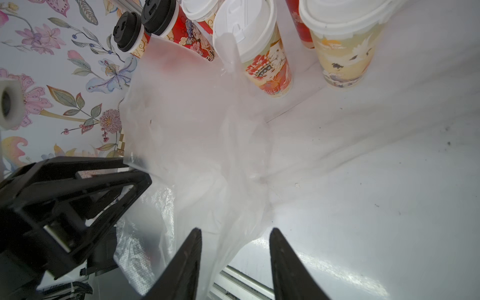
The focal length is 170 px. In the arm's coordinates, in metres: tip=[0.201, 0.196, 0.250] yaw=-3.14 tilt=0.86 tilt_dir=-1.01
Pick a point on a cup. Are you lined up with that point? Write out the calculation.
Cup: at (245, 18)
Spot straight below the gripper: (305, 204)
Offset right in the image ~ -0.020 m
Offset up in the image ~ 0.207 m
Image right, in the arm's axes = (cos(yaw), sin(yaw)) = (cos(-3.14), sin(-3.14)) = (-1.000, -0.002)
Image up, in the arm's axes = (-sin(yaw), cos(yaw)) = (0.002, -1.000)
Move = offset right * image right + offset up * image up = -0.020 * (-1.000, -0.002) + 0.207 * (0.002, -1.000) = (0.020, -0.207) m
Target = tip + move = (0.201, 0.196) + (0.020, -0.207) = (0.221, -0.011) m
Length of the move = sqrt(0.020**2 + (-0.207)**2) = 0.208 m
Lined up (within 0.02 m)? 0.208 >= 0.02, so no
